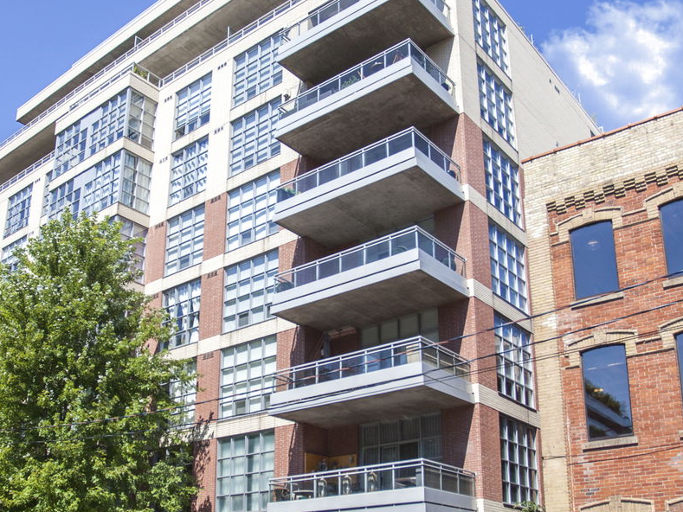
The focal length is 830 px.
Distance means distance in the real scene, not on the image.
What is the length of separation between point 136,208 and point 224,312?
8271 mm

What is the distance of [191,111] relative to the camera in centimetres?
3911

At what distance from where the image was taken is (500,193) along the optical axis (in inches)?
1252

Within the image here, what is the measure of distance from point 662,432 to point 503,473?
404 inches

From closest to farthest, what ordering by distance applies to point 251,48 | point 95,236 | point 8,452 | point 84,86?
point 8,452
point 95,236
point 251,48
point 84,86

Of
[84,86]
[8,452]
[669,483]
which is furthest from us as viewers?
[84,86]

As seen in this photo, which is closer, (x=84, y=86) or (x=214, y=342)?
(x=214, y=342)

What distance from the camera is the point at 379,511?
77.5 ft

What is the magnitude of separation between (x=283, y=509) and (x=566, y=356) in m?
11.2

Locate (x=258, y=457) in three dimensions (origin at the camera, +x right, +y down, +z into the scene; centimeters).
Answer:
(-307, 744, 3035)

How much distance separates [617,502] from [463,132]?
15.4 metres

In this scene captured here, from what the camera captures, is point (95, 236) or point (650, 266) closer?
point (650, 266)

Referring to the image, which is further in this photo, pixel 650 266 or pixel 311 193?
pixel 311 193

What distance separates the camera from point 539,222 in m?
20.9

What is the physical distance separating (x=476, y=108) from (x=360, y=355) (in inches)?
411

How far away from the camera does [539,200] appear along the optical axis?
21.1 m

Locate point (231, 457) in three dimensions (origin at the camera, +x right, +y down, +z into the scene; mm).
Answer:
(-4185, 7642, 31289)

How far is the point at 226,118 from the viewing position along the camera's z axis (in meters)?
36.7

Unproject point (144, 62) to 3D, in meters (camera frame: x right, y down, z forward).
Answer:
(-10.05, -9.81, 42.40)

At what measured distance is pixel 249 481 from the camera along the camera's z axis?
99.4 ft

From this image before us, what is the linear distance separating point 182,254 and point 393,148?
12611 mm

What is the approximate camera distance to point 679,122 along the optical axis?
19.5 m

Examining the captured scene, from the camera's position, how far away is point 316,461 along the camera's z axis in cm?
2970
